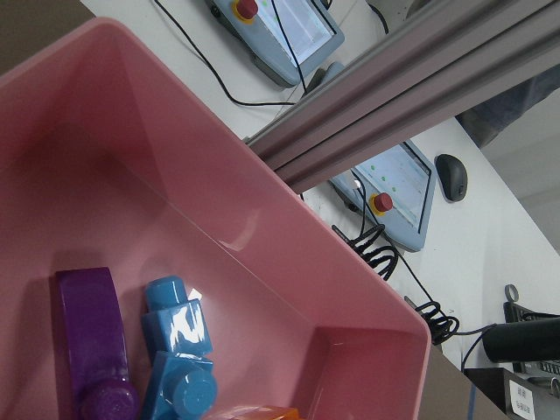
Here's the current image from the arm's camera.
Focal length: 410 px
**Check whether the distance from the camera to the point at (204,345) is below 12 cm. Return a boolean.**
false

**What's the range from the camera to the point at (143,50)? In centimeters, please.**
23.6

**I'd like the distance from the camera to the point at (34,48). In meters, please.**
0.300

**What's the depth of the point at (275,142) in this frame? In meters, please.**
0.326

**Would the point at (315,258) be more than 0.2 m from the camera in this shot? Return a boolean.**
true

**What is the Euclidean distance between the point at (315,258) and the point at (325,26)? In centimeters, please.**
54.3

